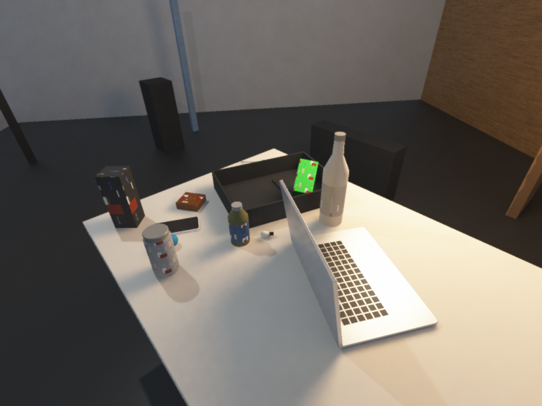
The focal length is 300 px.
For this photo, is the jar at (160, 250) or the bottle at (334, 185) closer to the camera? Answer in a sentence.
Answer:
I'd say the jar.
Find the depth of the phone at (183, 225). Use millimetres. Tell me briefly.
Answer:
979 millimetres, roughly.
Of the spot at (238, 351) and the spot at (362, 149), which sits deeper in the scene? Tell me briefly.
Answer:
The spot at (362, 149).
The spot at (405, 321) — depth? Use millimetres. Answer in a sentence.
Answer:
The depth is 669 millimetres.
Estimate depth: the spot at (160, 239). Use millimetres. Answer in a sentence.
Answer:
It's about 734 millimetres away.
